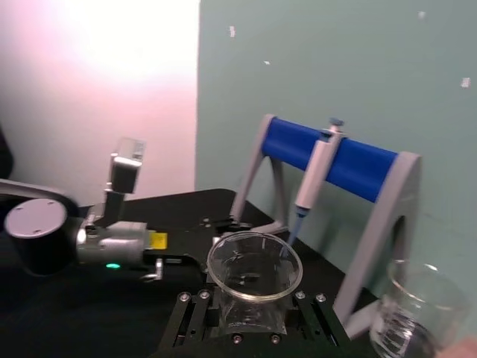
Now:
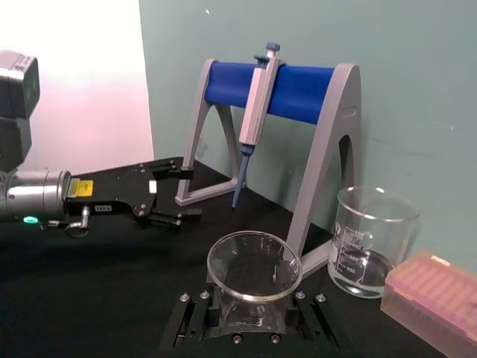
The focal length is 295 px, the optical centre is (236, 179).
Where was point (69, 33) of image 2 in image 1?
[135, 69]
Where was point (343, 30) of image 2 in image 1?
[403, 110]
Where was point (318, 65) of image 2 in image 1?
[375, 135]
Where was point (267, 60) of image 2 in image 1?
[331, 134]
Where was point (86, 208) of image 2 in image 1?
[159, 260]
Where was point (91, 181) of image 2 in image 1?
[165, 234]
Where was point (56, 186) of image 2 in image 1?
[138, 240]
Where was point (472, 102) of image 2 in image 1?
out of view
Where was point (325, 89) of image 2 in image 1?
[386, 172]
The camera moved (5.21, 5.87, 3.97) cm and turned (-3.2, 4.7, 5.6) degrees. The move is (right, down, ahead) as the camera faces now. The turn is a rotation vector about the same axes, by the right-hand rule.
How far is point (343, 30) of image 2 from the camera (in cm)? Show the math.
Match in image 1: (403, 110)
Lens distortion: small
With the camera's turn undone = (403, 110) rotated by (3.2, -4.7, -5.6) degrees = (367, 81)
Shift in y = 81 − 30 = 51 px
Pixels from centre = 81 − 179 = -98 px
Depth = (focal length × move down − pixels from centre × move ahead) / shift = (295 × 5.87 − (-98) × 3.97) / 51 = (1731.65 − (-389.06)) / 51 = 2120.71 / 51 = 41.6 cm
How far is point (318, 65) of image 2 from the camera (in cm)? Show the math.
Match in image 1: (375, 135)
Lens distortion: small
With the camera's turn undone = (375, 135) rotated by (3.2, -4.7, -5.6) degrees = (342, 108)
Shift in y = 108 − 65 = 43 px
Pixels from centre = 108 − 179 = -71 px
Depth = (focal length × move down − pixels from centre × move ahead) / shift = (295 × 5.87 − (-71) × 3.97) / 43 = (1731.65 − (-281.87)) / 43 = 2013.52 / 43 = 46.8 cm
